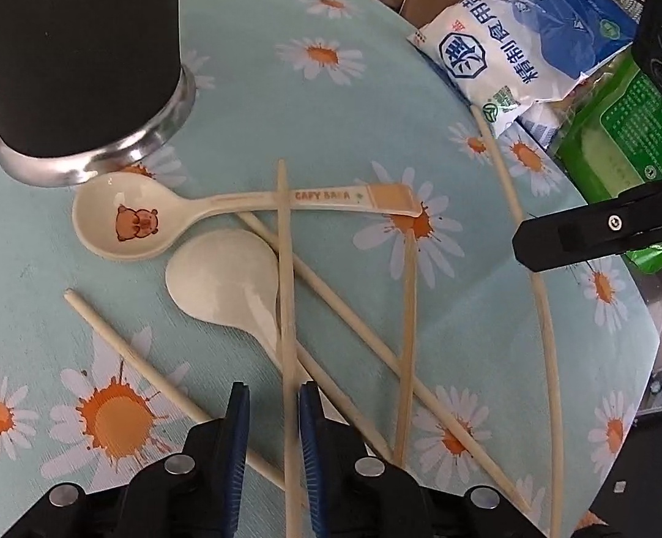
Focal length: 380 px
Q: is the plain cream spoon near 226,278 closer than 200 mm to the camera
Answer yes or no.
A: yes
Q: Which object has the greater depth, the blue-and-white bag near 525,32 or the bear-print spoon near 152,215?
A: the blue-and-white bag
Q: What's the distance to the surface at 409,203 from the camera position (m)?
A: 0.177 m
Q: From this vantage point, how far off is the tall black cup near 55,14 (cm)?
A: 7.9 cm
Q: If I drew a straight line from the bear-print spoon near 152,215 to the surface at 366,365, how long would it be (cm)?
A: 10.7 cm
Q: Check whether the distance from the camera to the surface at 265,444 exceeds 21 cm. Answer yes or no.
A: no
